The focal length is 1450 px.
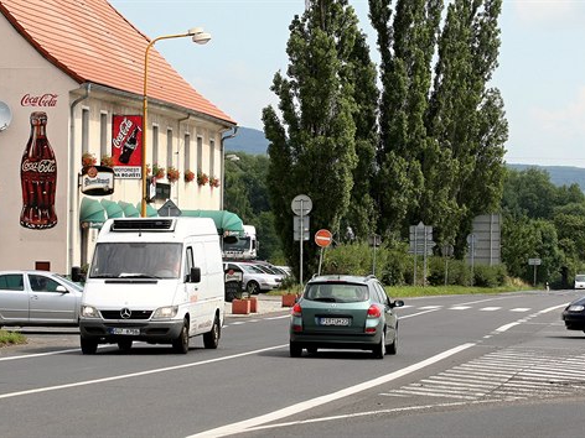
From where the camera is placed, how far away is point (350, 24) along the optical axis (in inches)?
2536

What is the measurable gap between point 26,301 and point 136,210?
19.8 metres

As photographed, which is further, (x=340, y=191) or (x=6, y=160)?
(x=340, y=191)

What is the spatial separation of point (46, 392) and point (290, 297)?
112ft

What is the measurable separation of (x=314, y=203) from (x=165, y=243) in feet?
120

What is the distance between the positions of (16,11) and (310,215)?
60.1 ft

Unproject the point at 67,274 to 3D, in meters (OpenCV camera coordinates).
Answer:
(-7.18, 1.76, 46.32)

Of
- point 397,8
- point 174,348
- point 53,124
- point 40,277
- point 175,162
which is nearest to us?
point 174,348

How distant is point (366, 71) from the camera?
236ft

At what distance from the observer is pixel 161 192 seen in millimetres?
54942

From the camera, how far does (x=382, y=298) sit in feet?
83.4

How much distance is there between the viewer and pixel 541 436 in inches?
503

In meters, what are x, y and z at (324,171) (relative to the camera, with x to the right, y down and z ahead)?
(1.34, -2.03, 61.49)

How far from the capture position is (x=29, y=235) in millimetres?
46722

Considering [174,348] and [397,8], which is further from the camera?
[397,8]

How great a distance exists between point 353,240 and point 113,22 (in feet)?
52.9

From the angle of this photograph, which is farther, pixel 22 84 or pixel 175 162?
pixel 175 162

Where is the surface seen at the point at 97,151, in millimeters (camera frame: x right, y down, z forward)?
(-6666, -2307, 49565)

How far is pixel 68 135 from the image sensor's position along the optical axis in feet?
153

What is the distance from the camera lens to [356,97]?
235ft

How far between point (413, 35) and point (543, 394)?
58732mm

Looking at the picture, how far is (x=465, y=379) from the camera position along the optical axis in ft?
64.5

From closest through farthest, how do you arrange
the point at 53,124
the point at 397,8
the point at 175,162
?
the point at 53,124
the point at 175,162
the point at 397,8
